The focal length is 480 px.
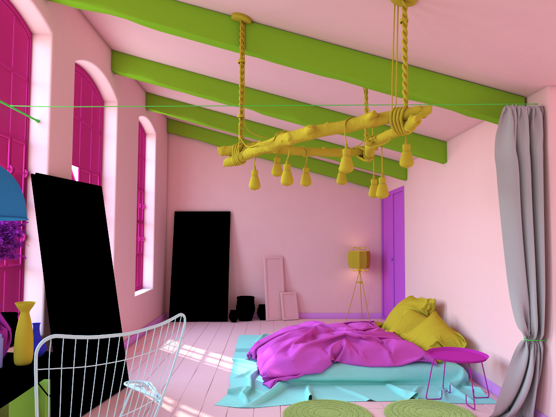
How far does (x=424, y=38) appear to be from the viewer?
3.89 meters

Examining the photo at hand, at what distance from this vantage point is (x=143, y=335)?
26.4 feet

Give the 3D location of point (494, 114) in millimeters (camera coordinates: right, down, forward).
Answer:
(1999, -915, 4438)

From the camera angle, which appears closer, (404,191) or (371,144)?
(371,144)

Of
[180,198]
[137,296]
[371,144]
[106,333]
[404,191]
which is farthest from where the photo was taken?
[180,198]

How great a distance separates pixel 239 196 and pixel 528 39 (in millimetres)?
7103

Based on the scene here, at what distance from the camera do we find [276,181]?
1009cm

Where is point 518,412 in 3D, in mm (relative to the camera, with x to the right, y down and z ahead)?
(2168, 1791, 4336)

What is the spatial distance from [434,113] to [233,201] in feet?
17.5

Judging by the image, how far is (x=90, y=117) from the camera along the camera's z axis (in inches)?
247

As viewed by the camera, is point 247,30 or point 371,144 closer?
point 371,144

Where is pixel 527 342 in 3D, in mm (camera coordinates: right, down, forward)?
(2147, 1109, 4144)

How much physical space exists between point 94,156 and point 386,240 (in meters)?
5.85

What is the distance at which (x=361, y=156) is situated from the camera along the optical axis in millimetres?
4748

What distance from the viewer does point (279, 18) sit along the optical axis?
167 inches

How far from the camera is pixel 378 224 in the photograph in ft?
33.1

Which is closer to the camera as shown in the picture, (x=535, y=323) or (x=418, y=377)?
(x=535, y=323)

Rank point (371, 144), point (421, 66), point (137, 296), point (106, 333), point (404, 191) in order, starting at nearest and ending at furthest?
1. point (371, 144)
2. point (421, 66)
3. point (106, 333)
4. point (137, 296)
5. point (404, 191)

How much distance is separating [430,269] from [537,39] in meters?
4.15

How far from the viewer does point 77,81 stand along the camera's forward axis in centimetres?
584

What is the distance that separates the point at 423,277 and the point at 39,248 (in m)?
5.33

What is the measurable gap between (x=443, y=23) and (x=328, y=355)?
3571 millimetres

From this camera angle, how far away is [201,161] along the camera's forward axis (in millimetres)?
10073
